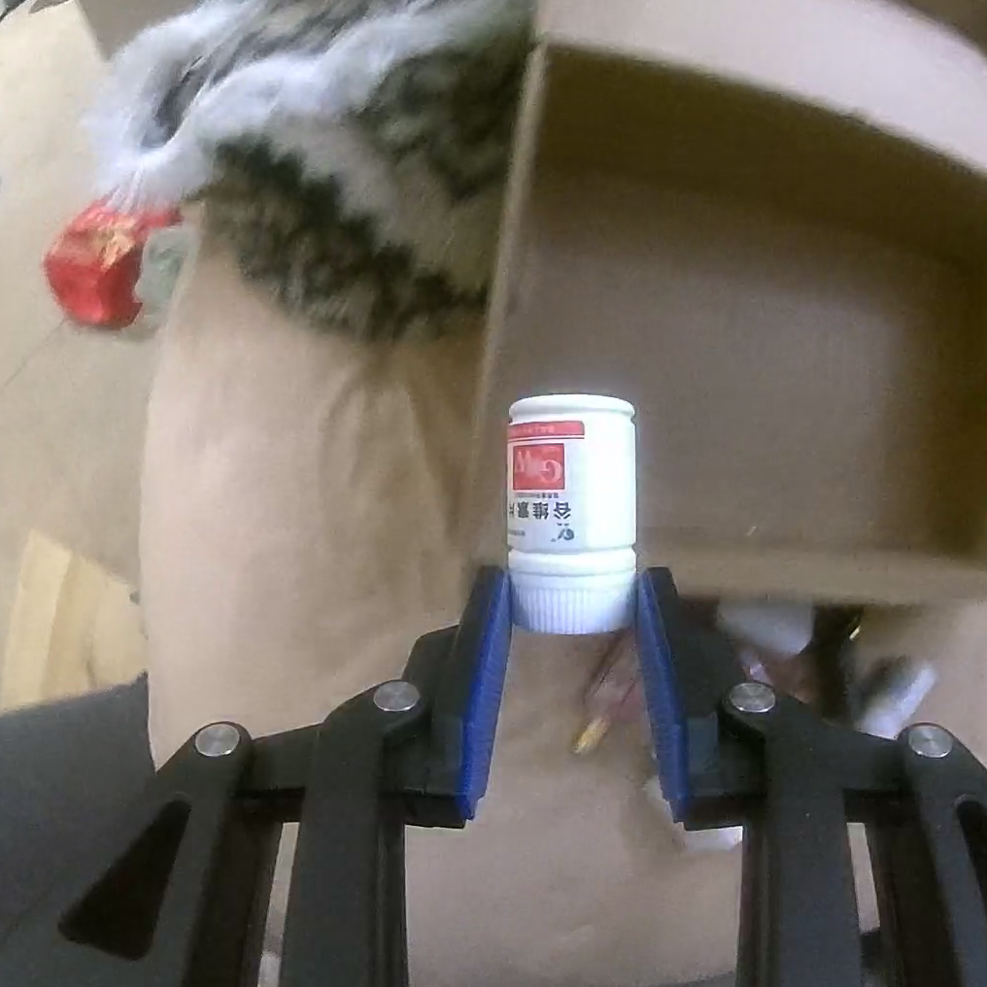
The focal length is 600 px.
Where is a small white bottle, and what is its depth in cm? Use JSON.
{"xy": [570, 446], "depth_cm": 12.0}
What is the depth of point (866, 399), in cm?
30.6
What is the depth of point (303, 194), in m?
0.24
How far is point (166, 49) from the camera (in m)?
0.24
